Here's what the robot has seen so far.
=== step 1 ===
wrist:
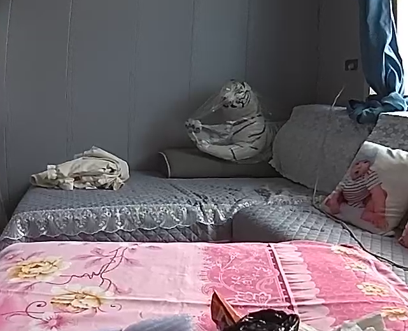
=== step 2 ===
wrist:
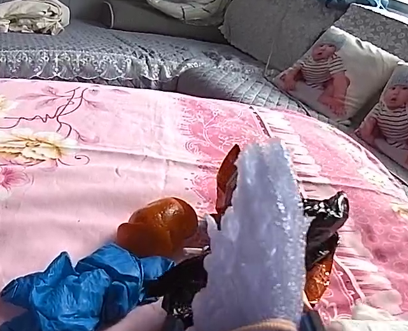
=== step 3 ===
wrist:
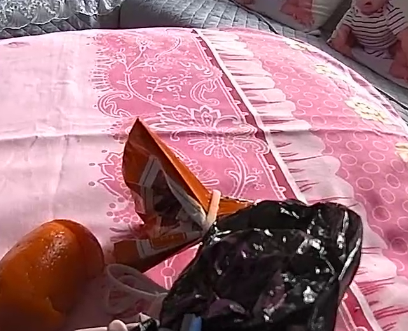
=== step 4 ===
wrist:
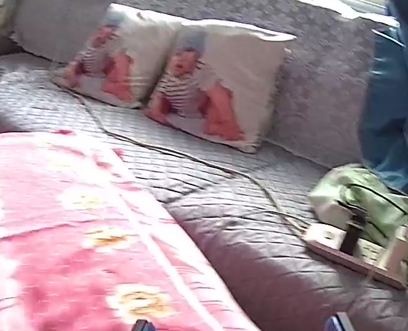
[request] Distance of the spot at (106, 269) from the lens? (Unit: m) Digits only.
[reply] 0.33
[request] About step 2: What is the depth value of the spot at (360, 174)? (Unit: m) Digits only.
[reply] 0.53
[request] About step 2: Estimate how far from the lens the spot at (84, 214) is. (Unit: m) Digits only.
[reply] 0.33
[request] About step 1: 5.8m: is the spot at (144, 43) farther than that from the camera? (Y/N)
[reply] N
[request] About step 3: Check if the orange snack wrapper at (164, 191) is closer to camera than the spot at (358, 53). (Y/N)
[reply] Y
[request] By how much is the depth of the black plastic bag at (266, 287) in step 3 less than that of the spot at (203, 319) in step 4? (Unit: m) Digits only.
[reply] 0.19
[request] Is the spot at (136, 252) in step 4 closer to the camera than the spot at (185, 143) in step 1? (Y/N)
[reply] Y
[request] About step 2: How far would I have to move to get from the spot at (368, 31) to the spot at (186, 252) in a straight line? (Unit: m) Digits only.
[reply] 1.61
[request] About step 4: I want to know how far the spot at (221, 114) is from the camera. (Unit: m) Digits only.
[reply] 1.10
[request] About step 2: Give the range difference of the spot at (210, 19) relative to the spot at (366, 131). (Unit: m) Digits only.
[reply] 1.00
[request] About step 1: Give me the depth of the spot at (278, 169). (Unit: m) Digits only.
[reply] 2.49
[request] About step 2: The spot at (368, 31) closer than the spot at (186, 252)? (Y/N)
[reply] N
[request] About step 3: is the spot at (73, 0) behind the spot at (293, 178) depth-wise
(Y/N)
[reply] Y
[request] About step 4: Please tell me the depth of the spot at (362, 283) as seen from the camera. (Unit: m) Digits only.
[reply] 0.58
